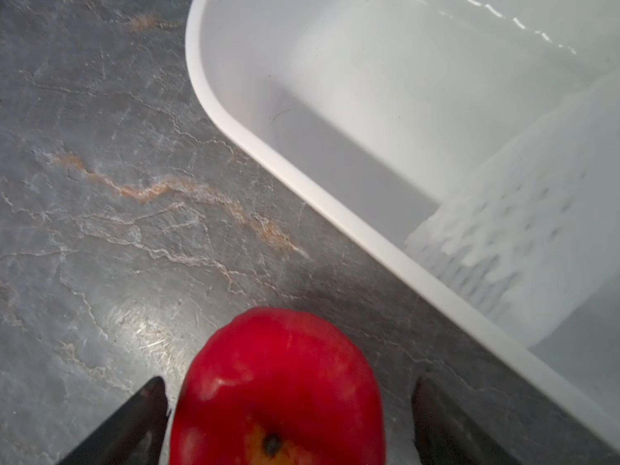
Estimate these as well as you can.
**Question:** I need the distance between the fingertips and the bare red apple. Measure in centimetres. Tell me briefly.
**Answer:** 1.7 centimetres.

